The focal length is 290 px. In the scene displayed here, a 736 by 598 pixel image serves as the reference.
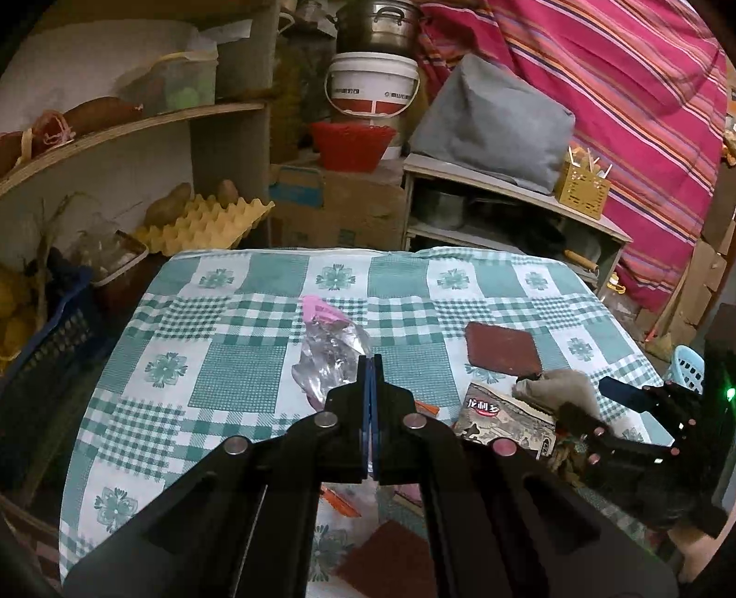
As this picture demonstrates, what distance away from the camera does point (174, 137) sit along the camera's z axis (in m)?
0.534

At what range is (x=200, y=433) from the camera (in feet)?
0.590

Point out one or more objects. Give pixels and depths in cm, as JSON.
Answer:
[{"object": "white bucket", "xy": [372, 86], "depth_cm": 69.2}, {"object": "yellow egg tray", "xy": [202, 226], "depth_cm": 54.6}, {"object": "green checked tablecloth", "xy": [239, 370], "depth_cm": 23.6}]

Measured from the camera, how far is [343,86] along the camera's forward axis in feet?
2.350

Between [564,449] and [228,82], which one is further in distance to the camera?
[228,82]

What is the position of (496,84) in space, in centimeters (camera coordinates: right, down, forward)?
(36.8, -61.3, 59.2)

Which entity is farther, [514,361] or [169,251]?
[169,251]

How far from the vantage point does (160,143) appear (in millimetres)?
496

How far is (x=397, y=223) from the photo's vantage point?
0.650 meters

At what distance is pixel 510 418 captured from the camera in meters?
0.182

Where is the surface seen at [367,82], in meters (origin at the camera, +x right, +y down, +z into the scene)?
(-0.001, -0.648, 0.685)

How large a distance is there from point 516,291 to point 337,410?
0.378 meters

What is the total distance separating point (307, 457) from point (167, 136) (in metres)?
0.808

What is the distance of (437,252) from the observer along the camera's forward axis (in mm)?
400

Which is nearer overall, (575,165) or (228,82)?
(228,82)

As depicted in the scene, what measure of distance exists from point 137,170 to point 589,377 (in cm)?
91.1

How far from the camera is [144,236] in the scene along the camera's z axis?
49.0cm

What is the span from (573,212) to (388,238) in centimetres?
53.8
